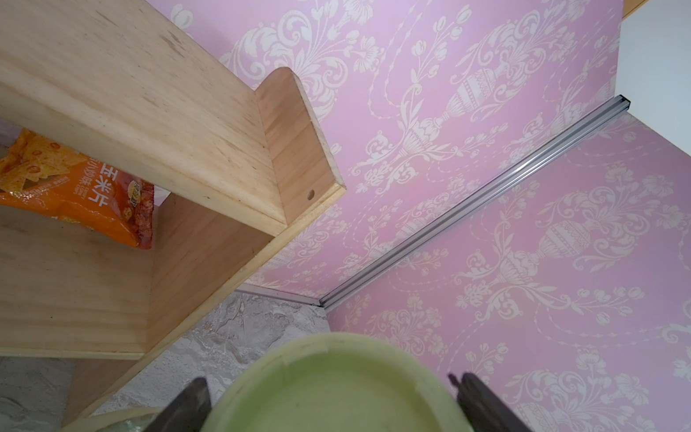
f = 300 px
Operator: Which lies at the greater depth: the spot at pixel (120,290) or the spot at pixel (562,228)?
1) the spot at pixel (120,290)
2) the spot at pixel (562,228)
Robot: 2
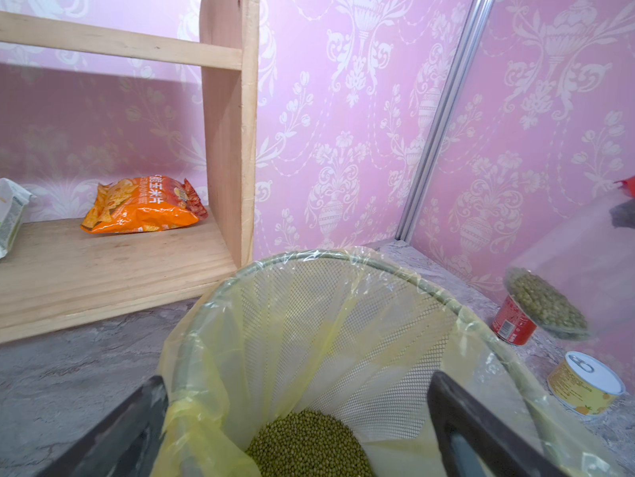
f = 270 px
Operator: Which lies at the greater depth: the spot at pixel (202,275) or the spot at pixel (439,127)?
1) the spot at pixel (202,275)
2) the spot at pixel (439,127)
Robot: 2
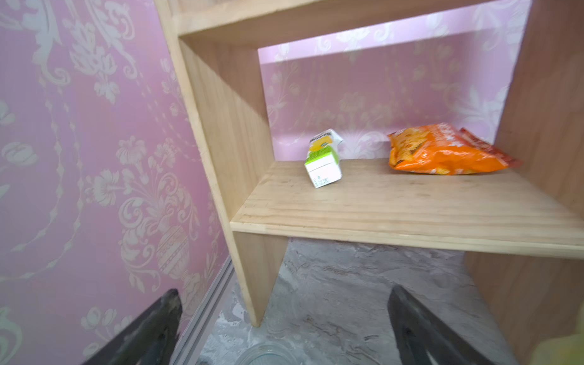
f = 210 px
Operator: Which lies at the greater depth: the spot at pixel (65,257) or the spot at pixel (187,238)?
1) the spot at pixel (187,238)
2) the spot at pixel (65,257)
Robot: 1
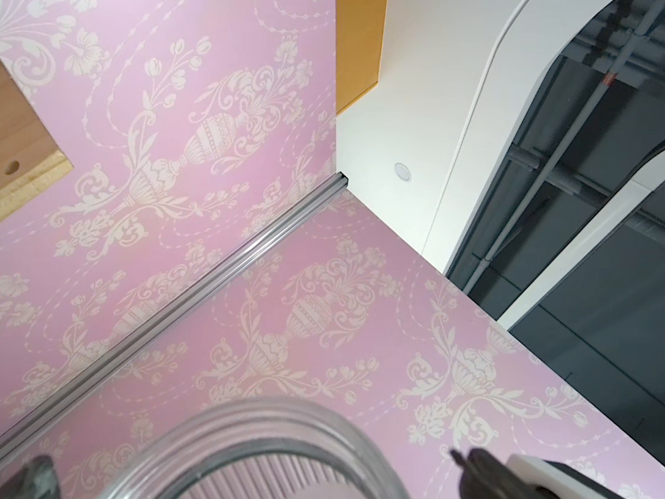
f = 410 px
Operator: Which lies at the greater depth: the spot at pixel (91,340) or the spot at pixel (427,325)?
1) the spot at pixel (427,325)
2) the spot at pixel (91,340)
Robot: 1
